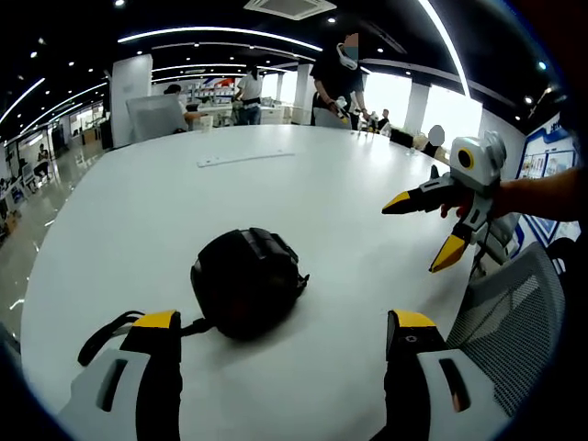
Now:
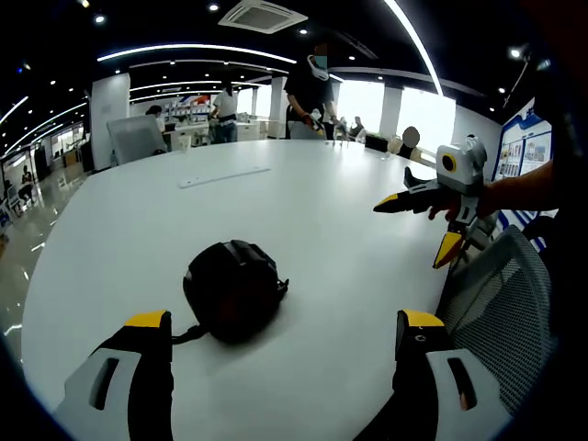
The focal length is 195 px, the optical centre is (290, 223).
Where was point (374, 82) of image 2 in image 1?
[401, 76]
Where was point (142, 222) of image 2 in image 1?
[156, 201]
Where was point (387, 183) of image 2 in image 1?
[410, 179]
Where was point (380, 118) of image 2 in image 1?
[406, 114]
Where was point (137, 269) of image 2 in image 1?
[146, 250]
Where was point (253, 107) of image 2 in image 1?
[277, 93]
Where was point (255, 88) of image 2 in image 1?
[281, 74]
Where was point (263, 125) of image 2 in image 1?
[287, 110]
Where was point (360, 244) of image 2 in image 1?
[383, 242]
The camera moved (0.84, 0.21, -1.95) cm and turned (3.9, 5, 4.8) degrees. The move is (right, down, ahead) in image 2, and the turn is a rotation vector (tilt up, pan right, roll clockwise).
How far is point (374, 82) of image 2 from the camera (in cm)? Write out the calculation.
Match in image 1: (401, 76)
Lens distortion: too large to triangulate
Estimated depth ≈ 404.5 cm
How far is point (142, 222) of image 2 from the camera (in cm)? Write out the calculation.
Match in image 1: (156, 201)
Lens distortion: too large to triangulate
Estimated depth ≈ 31.3 cm
